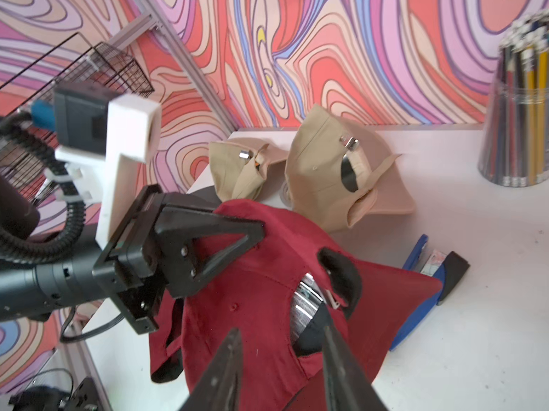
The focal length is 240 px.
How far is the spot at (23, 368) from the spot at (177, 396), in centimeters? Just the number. 50.8
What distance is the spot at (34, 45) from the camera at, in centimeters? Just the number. 53.0
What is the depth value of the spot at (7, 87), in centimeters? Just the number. 51.3
